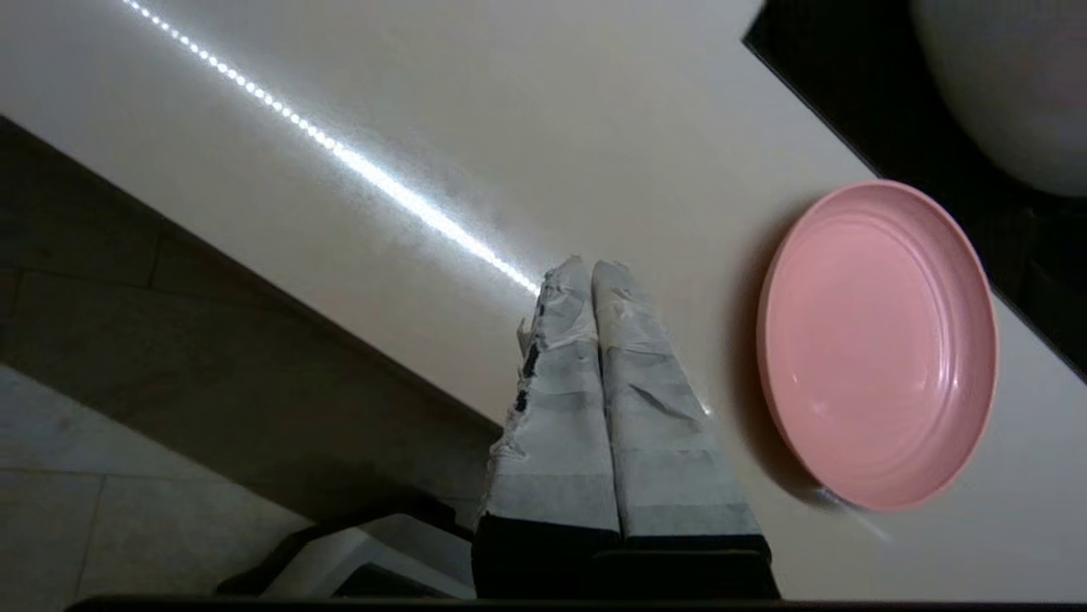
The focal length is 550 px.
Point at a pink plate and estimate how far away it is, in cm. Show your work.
Position in the image: (877, 324)
Endpoints: (877, 180), (877, 509)
Apparent size = 509 − 180 = 329 px
True size ≈ 20.2 cm
Depth = focal length × true size / apparent size = 550 × 20.2 / 329 = 33.8 cm
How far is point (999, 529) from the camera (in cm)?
41.2
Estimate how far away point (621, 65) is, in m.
0.305
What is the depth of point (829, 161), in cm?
36.1
